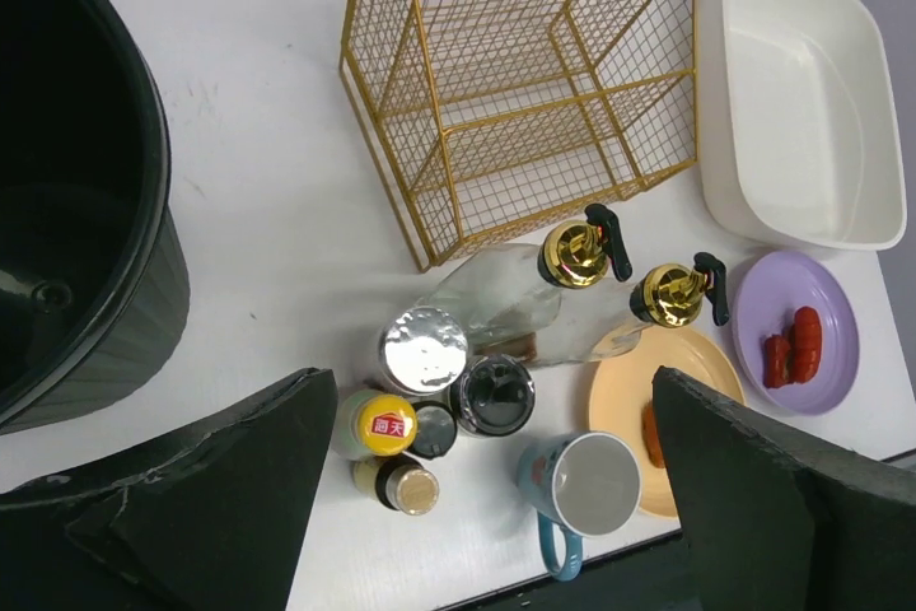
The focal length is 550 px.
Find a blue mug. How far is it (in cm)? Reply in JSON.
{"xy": [578, 474], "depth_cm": 44.1}
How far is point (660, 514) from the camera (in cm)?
55.3
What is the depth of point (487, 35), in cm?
59.2
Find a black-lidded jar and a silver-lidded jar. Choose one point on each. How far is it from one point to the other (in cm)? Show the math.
Black-lidded jar: pixel (491, 391), depth ~ 41.0 cm
Silver-lidded jar: pixel (420, 344), depth ~ 35.8 cm
Difference across the image ~ 5.9 cm
Depth difference = 41.0 - 35.8 = 5.2 cm
Distance = sqrt(difference across the image**2 + depth difference**2) = sqrt(5.9**2 + 5.2**2) = 7.9 cm
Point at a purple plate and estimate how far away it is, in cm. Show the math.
Location: (788, 283)
Edge pixels: (775, 252), (815, 414)
Apparent span = sqrt((815 - 775)**2 + (414 - 252)**2) = 167 px
Real span ~ 19.7 cm
Distance from the camera = focal length * real span / apparent span = 550 * 19.7 / 167 = 64.9 cm
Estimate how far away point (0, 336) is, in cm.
39.7
